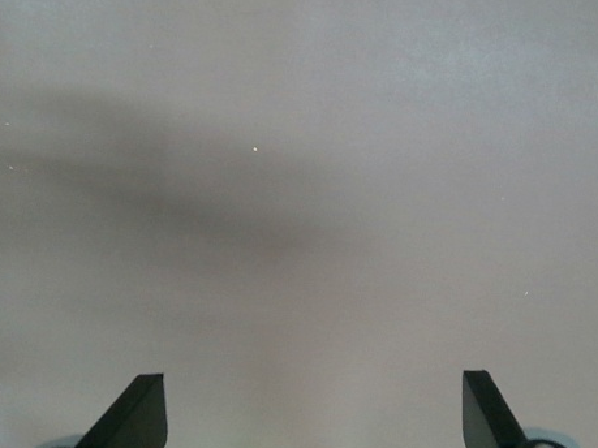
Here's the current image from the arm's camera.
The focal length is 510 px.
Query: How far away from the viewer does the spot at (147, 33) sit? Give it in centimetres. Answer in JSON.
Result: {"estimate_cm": 61.1}
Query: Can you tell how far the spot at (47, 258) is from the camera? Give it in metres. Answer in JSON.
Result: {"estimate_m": 0.708}
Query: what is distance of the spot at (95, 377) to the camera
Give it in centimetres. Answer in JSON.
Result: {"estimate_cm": 74.6}
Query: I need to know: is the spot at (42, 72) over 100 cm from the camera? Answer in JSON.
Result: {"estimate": false}
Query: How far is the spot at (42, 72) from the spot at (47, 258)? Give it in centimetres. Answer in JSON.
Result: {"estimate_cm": 24.3}
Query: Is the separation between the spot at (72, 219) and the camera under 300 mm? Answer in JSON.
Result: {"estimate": false}
